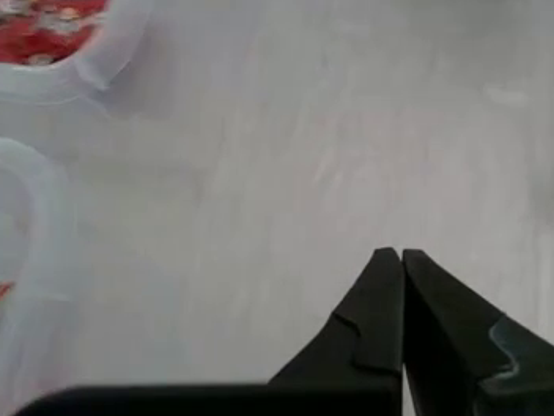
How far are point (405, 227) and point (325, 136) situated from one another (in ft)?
0.259

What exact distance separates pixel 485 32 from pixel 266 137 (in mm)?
161

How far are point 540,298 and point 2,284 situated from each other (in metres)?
0.324

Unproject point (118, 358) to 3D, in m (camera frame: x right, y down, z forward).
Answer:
(-0.090, 0.088, 0.317)

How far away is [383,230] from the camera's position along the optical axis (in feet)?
0.979

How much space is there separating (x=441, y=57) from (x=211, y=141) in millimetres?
161

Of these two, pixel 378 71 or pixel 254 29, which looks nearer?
pixel 378 71

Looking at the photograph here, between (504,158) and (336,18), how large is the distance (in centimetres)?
15.2

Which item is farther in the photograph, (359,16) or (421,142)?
(359,16)

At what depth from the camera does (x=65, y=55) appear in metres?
0.366

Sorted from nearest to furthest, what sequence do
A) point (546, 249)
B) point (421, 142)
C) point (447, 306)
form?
point (447, 306) < point (546, 249) < point (421, 142)

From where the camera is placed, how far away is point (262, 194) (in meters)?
0.325

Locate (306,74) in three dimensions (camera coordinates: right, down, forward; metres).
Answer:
(0.021, -0.090, 0.342)

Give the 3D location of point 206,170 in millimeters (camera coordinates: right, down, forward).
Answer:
(-43, -24, 339)

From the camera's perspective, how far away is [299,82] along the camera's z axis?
1.121 feet

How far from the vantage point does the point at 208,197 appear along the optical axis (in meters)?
0.333

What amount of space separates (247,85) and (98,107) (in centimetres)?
10.7

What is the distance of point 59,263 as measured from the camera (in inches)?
13.59

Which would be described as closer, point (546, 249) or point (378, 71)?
point (546, 249)

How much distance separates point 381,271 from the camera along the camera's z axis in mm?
93

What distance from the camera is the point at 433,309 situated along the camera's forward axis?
76 millimetres

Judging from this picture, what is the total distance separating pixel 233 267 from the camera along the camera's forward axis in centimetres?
31.5

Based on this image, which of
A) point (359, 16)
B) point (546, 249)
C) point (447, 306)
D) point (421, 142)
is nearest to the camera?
point (447, 306)
